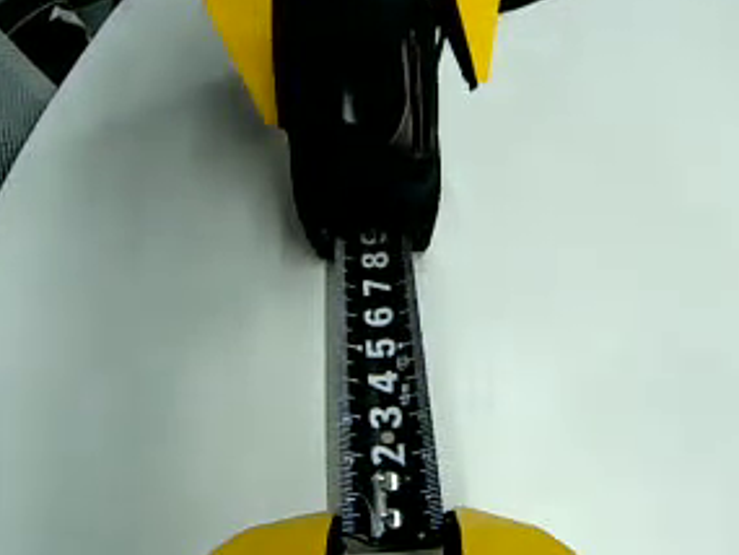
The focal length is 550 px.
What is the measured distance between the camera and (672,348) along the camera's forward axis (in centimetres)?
14.9

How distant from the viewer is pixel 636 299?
6.33 inches

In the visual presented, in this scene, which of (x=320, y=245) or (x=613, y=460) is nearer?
(x=613, y=460)

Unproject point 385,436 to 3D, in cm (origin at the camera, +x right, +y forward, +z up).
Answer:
(0.4, 13.3, -4.0)

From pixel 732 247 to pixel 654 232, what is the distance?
32 mm

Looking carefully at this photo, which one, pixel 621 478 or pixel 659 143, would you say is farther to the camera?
pixel 659 143

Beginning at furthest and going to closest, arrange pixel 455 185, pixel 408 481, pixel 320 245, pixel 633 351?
pixel 455 185 → pixel 320 245 → pixel 633 351 → pixel 408 481

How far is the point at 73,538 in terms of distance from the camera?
12.9 cm

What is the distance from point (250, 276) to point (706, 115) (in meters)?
0.210

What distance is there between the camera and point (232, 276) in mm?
181

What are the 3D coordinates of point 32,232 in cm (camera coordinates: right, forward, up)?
(-14.5, 20.4, 1.7)

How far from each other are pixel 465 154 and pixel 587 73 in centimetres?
8.5

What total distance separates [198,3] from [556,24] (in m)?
0.228

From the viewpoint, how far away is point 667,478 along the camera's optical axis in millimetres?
127

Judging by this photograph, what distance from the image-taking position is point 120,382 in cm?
15.9

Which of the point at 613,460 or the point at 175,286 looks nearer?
the point at 613,460

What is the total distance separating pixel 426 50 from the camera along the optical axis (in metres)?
0.144

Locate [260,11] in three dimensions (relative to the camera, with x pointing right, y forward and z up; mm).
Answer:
(-33, 145, 77)

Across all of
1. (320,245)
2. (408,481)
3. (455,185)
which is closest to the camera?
(408,481)

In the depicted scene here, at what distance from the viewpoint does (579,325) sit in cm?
15.8

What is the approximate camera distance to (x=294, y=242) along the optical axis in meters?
0.187

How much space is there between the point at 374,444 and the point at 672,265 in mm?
116

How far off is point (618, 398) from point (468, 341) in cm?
4.8
